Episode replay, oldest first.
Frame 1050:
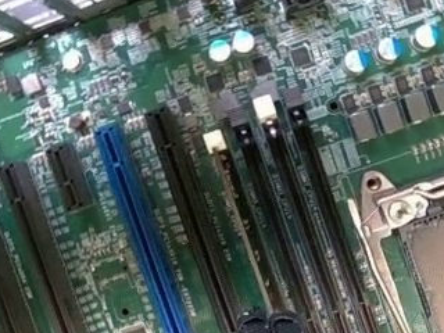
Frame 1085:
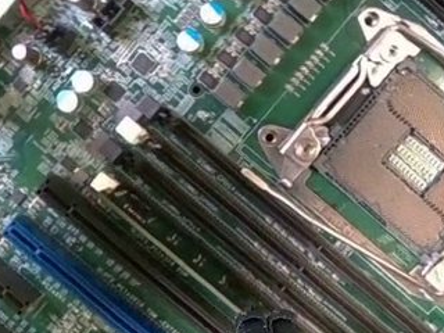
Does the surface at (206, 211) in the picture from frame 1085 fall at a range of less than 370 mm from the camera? yes
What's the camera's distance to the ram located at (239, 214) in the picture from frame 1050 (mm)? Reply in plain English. Roughly 208 mm from the viewpoint.
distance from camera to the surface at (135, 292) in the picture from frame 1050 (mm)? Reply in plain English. The camera is 215 mm from the surface at (135, 292) in the picture from frame 1050.
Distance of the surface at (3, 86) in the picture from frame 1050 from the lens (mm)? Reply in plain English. The camera is 216 mm from the surface at (3, 86) in the picture from frame 1050.
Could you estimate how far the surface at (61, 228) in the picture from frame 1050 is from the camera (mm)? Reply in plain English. About 217 mm from the camera.
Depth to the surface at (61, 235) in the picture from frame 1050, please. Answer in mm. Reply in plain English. Close to 217 mm.
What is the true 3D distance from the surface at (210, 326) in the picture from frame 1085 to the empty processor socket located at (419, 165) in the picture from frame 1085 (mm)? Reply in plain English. Around 98 mm, point to point.
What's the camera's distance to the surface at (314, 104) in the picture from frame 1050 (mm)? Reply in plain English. It's 207 mm away.
